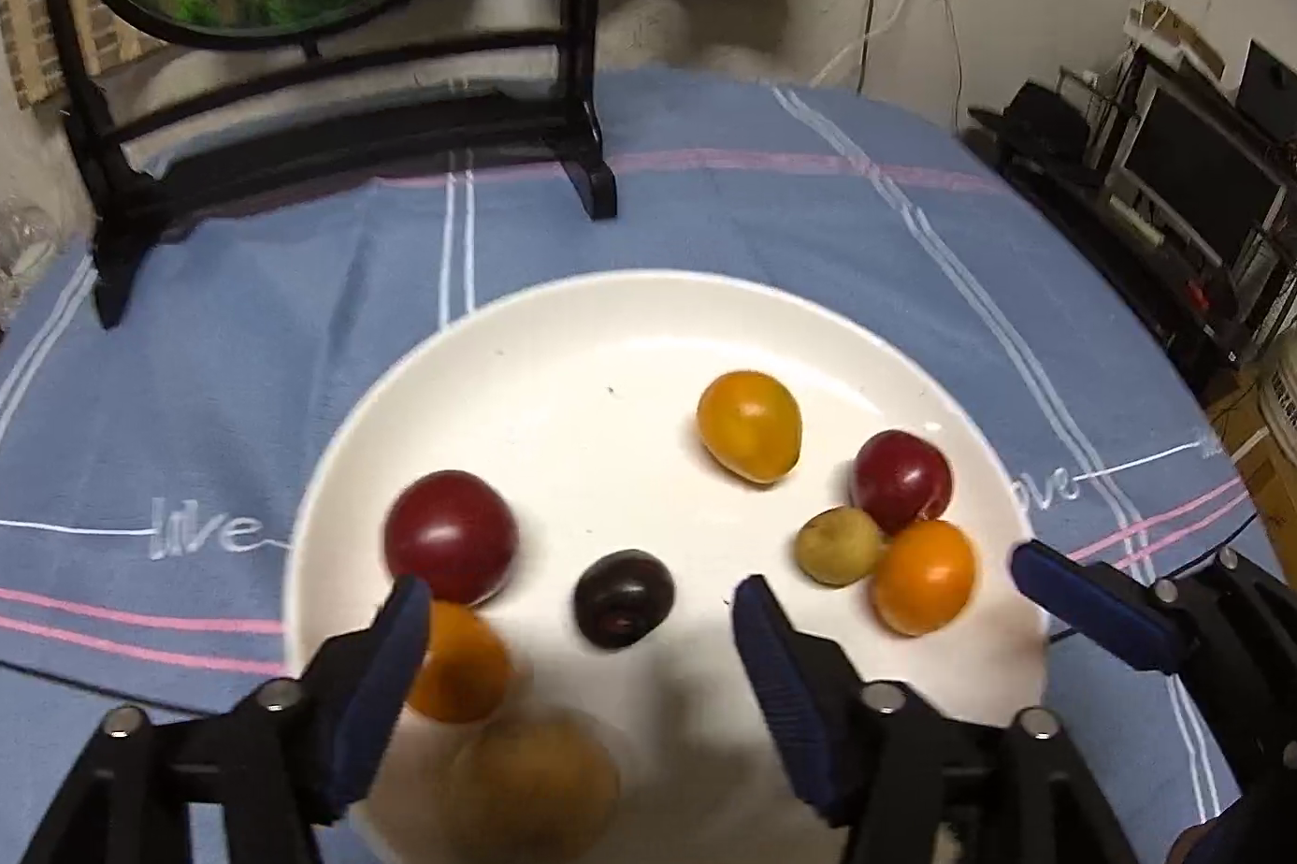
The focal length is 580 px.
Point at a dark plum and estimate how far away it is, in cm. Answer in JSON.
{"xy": [624, 599], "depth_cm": 16.0}
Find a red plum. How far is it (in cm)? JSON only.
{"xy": [449, 536], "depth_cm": 15.6}
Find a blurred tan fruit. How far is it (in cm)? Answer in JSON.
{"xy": [533, 786], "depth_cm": 11.8}
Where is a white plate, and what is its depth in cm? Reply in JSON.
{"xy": [579, 290], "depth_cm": 23.5}
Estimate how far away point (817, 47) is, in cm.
84.7
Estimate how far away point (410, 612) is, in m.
0.101
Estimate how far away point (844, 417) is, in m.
0.223
